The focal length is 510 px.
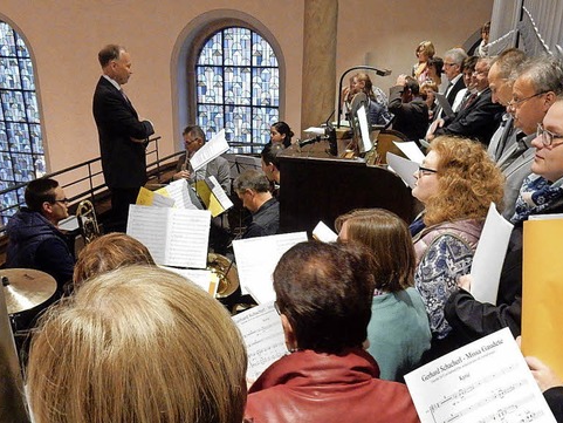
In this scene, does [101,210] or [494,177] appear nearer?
[494,177]

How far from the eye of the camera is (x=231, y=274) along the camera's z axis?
8.62 ft

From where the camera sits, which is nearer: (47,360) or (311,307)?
(47,360)

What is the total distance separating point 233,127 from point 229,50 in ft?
4.67

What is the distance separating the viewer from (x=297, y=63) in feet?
28.5

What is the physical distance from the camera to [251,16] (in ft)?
28.4

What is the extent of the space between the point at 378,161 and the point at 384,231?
177 cm

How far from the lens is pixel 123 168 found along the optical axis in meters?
4.15

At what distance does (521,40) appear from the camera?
432cm

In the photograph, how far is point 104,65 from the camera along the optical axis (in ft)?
12.9

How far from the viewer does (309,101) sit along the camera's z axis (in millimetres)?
6437

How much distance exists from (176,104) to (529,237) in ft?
28.8

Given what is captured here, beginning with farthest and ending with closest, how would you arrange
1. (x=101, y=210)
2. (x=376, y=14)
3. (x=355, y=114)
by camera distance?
1. (x=376, y=14)
2. (x=101, y=210)
3. (x=355, y=114)

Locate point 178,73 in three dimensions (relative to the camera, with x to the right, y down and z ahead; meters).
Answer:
(-1.84, -2.47, 9.22)

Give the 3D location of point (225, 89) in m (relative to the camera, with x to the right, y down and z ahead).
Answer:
(-1.07, -2.32, 9.79)

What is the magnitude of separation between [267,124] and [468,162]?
8.12m

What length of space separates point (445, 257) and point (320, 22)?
5116 millimetres

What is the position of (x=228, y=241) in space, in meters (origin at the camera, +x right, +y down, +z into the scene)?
(-0.46, 0.27, 4.49)

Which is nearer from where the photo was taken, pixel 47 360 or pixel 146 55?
pixel 47 360

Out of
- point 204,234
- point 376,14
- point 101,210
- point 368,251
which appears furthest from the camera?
point 376,14

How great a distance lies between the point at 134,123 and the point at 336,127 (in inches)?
64.6

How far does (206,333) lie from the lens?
0.68 meters

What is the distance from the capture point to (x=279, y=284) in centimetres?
118
